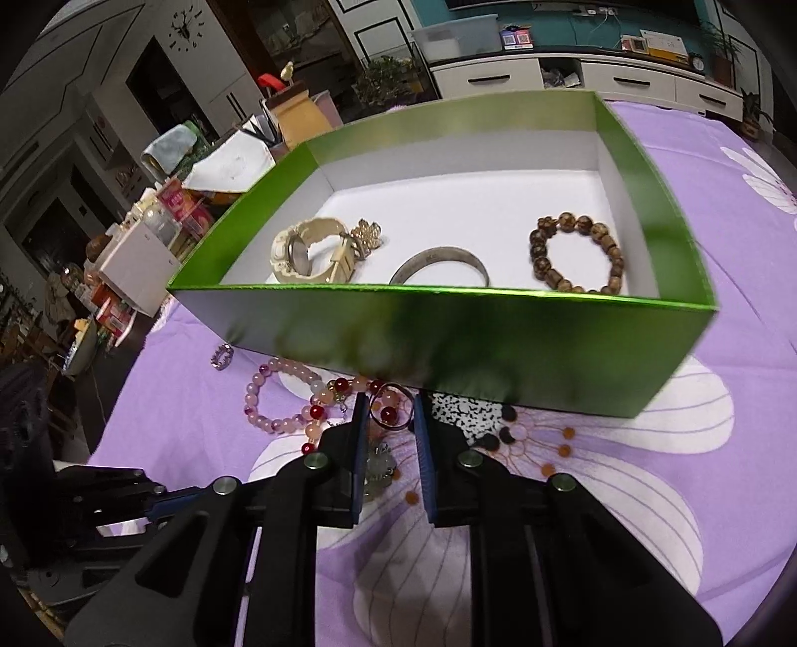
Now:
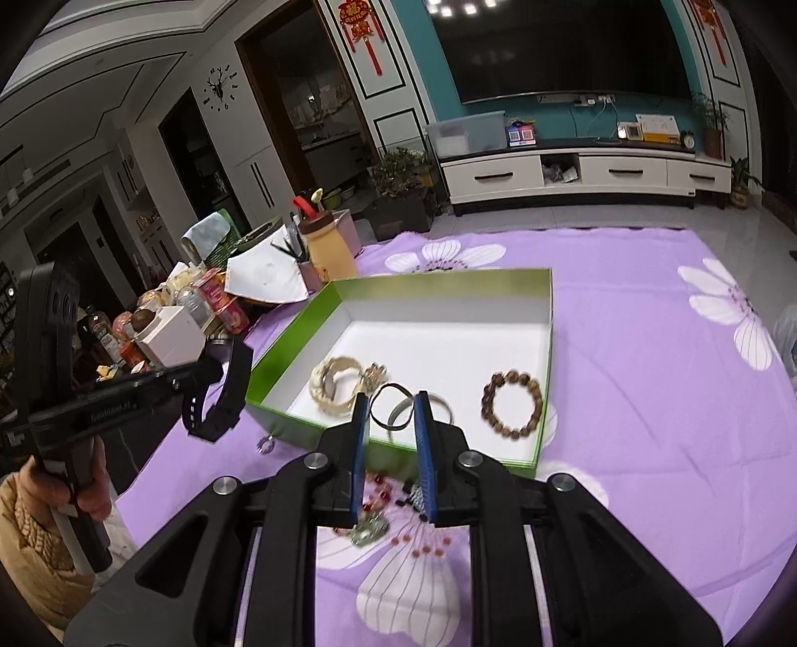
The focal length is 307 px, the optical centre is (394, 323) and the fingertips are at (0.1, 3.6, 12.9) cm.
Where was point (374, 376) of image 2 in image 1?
[364, 237]
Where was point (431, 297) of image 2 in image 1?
[436, 143]
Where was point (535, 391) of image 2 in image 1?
[606, 239]
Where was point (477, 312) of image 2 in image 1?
[500, 155]
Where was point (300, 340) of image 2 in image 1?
[262, 212]
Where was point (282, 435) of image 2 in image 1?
[243, 340]
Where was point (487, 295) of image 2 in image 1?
[513, 134]
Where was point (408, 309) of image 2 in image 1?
[405, 161]
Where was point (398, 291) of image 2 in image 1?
[390, 140]
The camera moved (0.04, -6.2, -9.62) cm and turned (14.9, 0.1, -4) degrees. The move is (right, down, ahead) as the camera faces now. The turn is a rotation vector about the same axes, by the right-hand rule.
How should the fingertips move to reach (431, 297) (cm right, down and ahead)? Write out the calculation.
Match in image 1: (436, 143)
Lens distortion: too large to triangulate
Depth by eye ≈ 35.6 cm
Right of the camera = (x - centre x) · depth / focal length = (431 - 394) · 35.6 / 307 = 4.3 cm
Down from the camera = (y - centre y) · depth / focal length = (297 - 323) · 35.6 / 307 = -3.0 cm
Offset = (right, down, depth) - fingertips = (4.3, -3.0, 35.6) - (0.1, 3.6, 12.9) = (4.2, -6.6, 22.7) cm
Between the fingers? no
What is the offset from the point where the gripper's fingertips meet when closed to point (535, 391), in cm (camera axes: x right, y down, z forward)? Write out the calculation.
Match in image 1: (606, 239)
Lens distortion: too large to triangulate
Depth by eye ≈ 24.5 cm
Right of the camera ≈ 12.5 cm
Down from the camera ≈ 6.0 cm
Offset = (right, down, depth) - fingertips = (12.5, 6.0, 24.5) - (0.1, 3.6, 12.9) = (12.4, 2.4, 11.6) cm
Between the fingers? no
